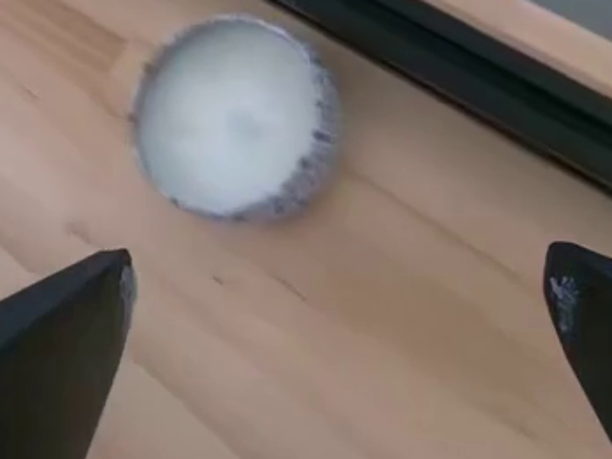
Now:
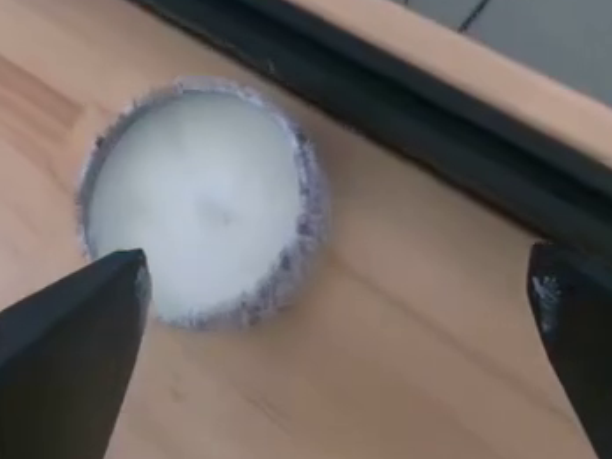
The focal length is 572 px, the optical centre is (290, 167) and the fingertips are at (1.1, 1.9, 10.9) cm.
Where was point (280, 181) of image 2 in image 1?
[300, 99]
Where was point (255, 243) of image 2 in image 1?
[279, 149]
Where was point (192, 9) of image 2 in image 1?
out of view
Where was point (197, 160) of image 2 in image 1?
[230, 82]
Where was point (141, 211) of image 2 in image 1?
[183, 126]
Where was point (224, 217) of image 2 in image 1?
[252, 128]
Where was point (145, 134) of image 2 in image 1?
[185, 62]
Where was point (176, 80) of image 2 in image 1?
[210, 15]
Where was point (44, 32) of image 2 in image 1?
out of view
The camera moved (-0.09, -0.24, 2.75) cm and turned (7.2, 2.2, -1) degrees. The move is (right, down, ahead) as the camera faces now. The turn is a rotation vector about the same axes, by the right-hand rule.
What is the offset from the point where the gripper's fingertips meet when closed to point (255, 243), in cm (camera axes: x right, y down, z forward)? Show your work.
In image 1: (279, 149)
Lens distortion: small
Without the rotation = (279, 149) rotated by (-7.2, -2.2, 1) degrees = (257, 221)
Parallax in y = 221 - 243 = -22 px
Pixels from centre = 221 - 167 = 54 px
Depth = (focal length * move down - pixels from centre * move ahead) / parallax = (572 * (-0.24) - 54 * 2.75) / (-22) = (-137.28 - 148.5) / (-22) = -285.78 / (-22) = 13.0 cm
Right of the camera = (x - centre x) * depth / focal length = (255 - 290) * 13.0 / 572 = -0.8 cm
Down from the camera = (y - centre y) * depth / focal length = (243 - 167) * 13.0 / 572 = 1.7 cm
From the fingertips = (right, down, depth) - fingertips = (-0.8, 1.7, 13.0) - (1.1, 1.9, 10.9) = (-1.9, -0.2, 2.1) cm
Would the fingertips close on that exact spot? no
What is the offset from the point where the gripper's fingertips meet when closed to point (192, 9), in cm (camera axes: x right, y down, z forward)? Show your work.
In image 1: out of view, so can't triangulate
Estimated depth: about 17.3 cm
Right of the camera = (x - centre x) * depth / focal length = (192 - 290) * 17.3 / 572 = -3.0 cm
Down from the camera = (y - centre y) * depth / focal length = (9 - 167) * 17.3 / 572 = -4.8 cm
From the fingertips = (right, down, depth) - fingertips = (-3.0, -4.8, 17.3) - (1.1, 1.9, 10.9) = (-4.1, -6.7, 6.4) cm
Would the fingertips close on that exact spot? no
